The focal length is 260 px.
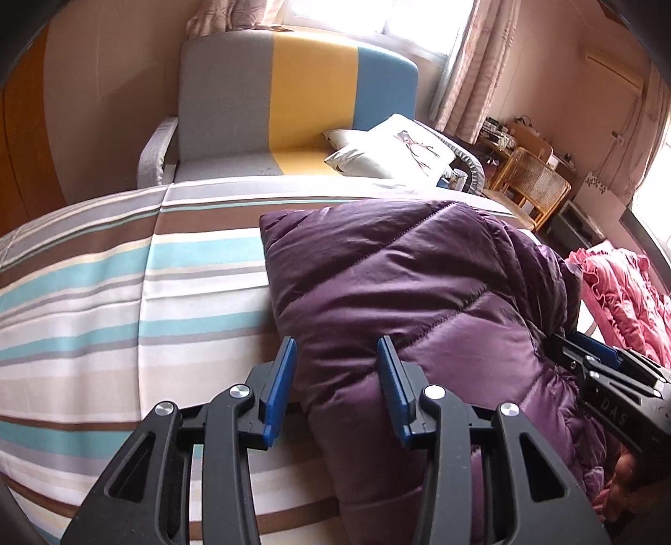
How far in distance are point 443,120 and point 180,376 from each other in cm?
174.0

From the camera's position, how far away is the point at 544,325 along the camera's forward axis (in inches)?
5.47

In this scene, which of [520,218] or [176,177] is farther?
[520,218]

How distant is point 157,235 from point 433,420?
33.6 cm

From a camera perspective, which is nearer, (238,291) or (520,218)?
(238,291)

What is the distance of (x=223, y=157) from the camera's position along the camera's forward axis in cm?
84.8

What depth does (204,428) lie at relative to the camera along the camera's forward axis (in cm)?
6.3

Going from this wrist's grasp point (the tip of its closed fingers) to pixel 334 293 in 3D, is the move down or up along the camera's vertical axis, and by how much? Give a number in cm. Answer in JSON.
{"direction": "up", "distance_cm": 2.7}

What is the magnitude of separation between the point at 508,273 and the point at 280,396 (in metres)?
0.158

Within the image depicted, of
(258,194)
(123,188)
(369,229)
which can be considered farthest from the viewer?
(123,188)

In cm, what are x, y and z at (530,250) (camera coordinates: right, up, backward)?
(14.6, 2.2, -14.9)

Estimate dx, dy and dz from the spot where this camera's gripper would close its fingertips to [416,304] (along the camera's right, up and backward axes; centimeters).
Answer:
(4.5, 2.2, -0.3)

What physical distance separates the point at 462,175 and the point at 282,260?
0.974 m

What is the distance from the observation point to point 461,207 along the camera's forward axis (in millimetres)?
164

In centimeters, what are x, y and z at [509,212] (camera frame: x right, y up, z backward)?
(49.0, 19.0, -57.7)

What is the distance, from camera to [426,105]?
50.85 inches

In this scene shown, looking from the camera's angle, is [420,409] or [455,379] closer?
[420,409]

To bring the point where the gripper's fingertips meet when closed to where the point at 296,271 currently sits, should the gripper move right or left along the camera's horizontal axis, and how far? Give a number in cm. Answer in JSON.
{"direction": "left", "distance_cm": 2.4}

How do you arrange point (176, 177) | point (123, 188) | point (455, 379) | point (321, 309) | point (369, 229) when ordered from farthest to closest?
point (123, 188), point (176, 177), point (369, 229), point (321, 309), point (455, 379)

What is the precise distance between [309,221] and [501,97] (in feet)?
7.508

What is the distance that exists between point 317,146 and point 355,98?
0.956 feet

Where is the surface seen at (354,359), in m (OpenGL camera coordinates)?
(0.011, -0.039, -0.124)

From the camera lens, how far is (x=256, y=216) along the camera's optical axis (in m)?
0.330

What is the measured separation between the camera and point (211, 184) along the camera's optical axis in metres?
0.361

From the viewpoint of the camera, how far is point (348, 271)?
154 mm

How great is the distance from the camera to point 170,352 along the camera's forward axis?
0.185m

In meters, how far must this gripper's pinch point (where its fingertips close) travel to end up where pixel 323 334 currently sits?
0.010
